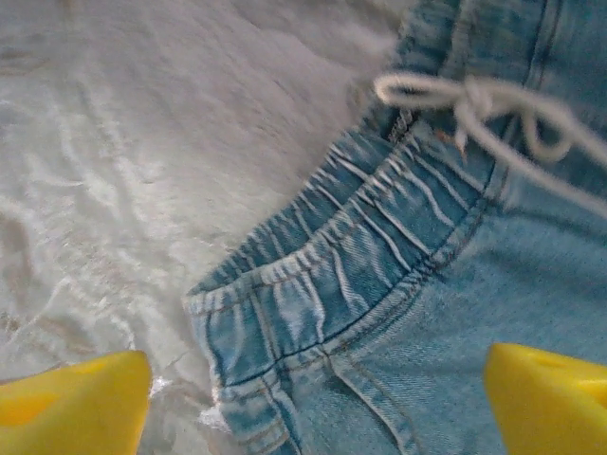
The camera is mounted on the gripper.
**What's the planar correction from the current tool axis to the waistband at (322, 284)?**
right 0.5 centimeters, then down 2.6 centimeters

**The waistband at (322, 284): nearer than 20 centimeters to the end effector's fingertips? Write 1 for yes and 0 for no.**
1

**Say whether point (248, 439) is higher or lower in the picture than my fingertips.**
lower

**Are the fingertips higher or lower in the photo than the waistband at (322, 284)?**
lower

